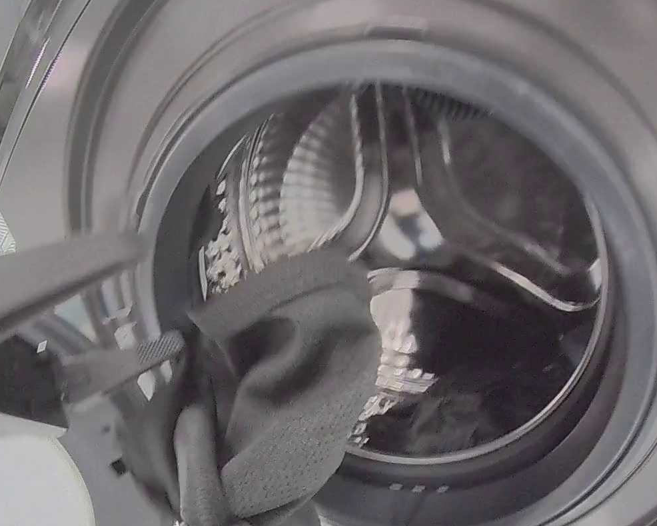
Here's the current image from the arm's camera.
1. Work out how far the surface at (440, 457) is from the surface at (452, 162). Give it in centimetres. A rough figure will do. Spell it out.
thirty centimetres
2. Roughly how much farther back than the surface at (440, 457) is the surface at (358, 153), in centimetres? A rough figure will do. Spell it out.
fifteen centimetres
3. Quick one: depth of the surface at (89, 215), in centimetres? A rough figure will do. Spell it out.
twenty-two centimetres
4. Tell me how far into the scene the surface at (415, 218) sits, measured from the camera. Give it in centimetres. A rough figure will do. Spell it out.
forty-two centimetres
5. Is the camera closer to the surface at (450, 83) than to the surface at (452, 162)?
yes
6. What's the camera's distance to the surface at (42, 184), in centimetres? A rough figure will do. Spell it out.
twenty-one centimetres
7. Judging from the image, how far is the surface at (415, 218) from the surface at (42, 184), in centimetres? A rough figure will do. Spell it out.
thirty-eight centimetres
